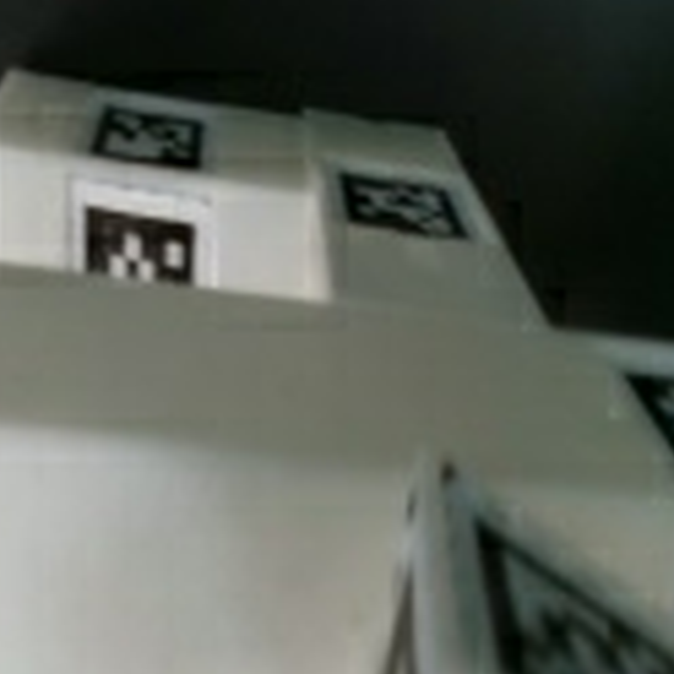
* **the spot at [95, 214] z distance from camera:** 0.143 meters
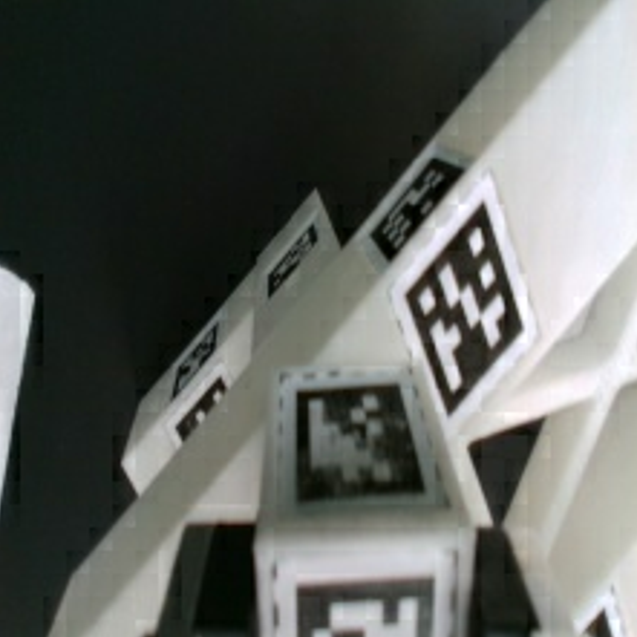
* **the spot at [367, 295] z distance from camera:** 0.097 meters
